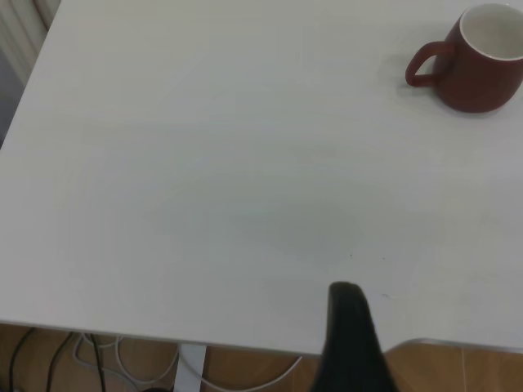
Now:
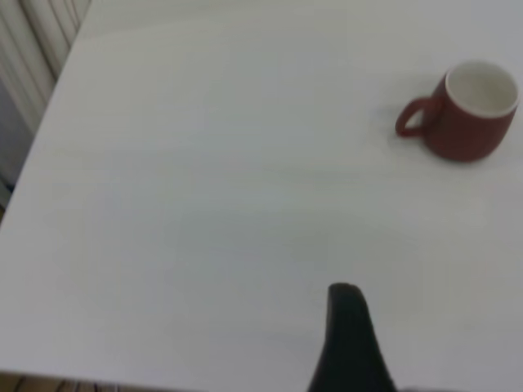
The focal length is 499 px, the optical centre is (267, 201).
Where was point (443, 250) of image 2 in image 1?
[455, 205]
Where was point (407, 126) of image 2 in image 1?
[418, 75]
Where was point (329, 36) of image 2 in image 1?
out of view
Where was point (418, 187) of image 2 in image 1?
[429, 140]
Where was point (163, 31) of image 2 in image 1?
out of view
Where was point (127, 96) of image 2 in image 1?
[121, 50]
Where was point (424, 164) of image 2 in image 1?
[435, 116]
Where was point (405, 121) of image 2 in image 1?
[416, 69]
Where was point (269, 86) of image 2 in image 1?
[271, 37]
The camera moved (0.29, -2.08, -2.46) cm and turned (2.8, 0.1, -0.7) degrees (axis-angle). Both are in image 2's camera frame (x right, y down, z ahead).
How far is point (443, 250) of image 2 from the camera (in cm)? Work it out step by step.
In image 1: (455, 205)
Lens distortion: small
With the camera's turn undone = (455, 205) rotated by (-2.8, -0.1, 0.7) degrees = (454, 232)
Parallax in y = 232 − 250 = -18 px
Pixels from centre = 232 − 201 = 31 px
Depth = (focal length × move down − pixels from centre × move ahead) / parallax = (499 × (-2.08) − 31 × (-2.46)) / (-18) = (-1037.92 − (-76.26)) / (-18) = -961.66 / (-18) = 53.4 cm
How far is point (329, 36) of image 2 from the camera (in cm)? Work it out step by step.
In image 1: out of view, so can't triangulate
Depth by eye ≈ 67.9 cm
